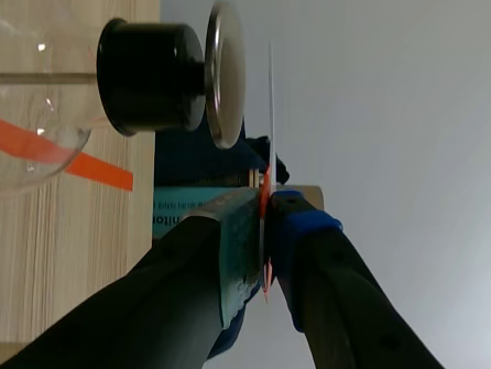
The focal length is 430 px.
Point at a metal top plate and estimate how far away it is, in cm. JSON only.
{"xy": [224, 74], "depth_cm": 14.2}
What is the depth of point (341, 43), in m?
0.97
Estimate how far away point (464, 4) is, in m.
0.92
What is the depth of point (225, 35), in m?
0.14
